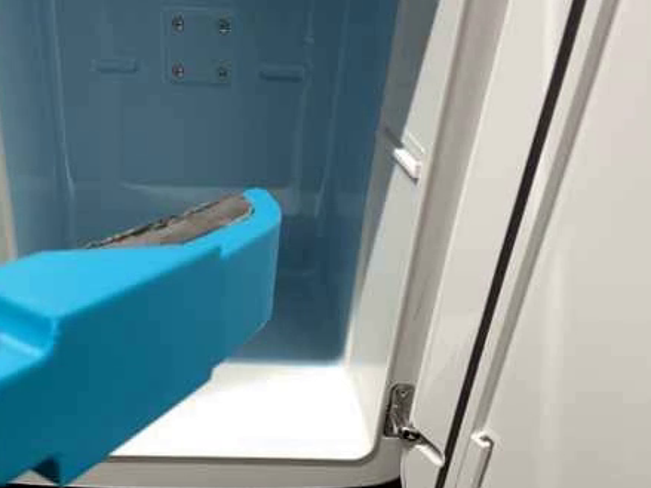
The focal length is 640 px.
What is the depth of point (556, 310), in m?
0.241
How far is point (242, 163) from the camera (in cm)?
47.4
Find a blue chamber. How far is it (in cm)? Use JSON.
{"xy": [172, 77], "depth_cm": 44.3}
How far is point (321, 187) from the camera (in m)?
0.483
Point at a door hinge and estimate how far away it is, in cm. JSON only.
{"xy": [399, 426], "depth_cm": 32.6}
